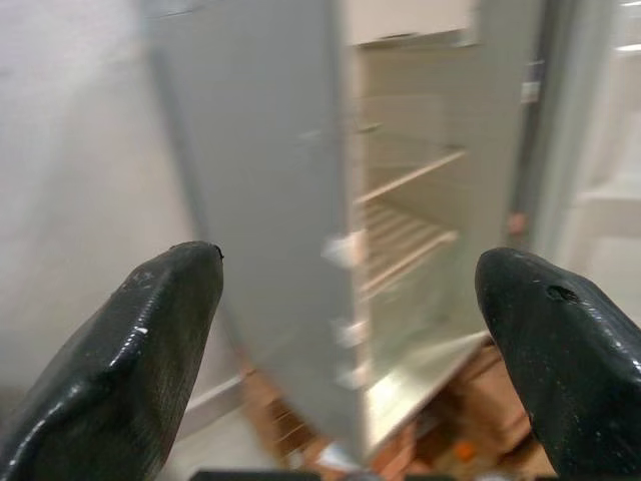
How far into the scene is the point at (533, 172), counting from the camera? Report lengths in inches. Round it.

28 inches

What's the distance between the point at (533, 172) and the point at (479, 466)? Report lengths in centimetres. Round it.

66 centimetres

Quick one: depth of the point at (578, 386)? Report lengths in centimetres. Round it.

6 centimetres

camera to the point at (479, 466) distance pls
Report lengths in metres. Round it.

0.90 metres

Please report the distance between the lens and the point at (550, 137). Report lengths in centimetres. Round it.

66 centimetres

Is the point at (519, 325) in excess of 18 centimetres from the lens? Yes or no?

No

